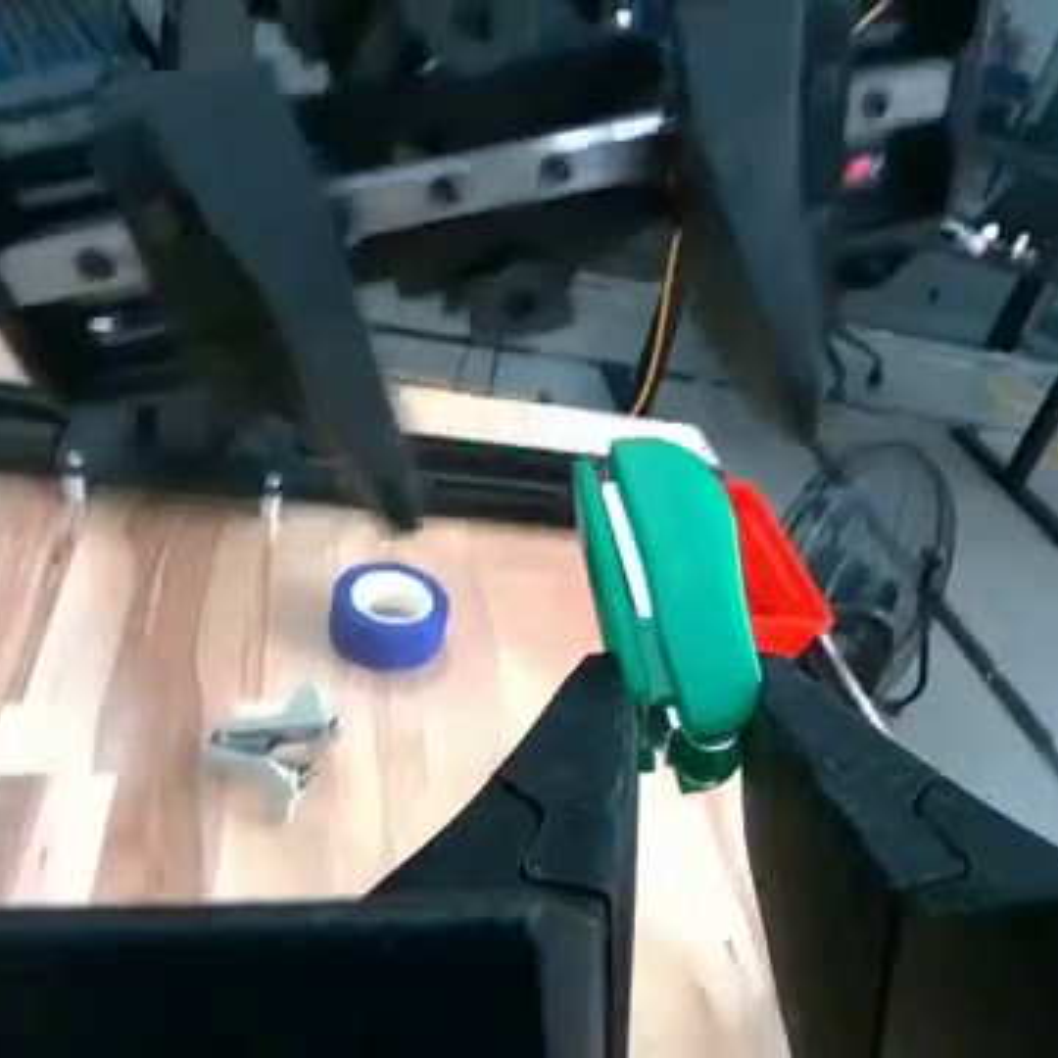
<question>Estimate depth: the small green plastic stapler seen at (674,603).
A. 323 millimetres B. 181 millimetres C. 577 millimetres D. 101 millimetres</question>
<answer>D</answer>
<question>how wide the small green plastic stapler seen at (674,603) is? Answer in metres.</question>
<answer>0.016 metres</answer>
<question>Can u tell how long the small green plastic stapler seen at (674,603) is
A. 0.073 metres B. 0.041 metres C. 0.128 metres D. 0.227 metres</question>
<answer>B</answer>
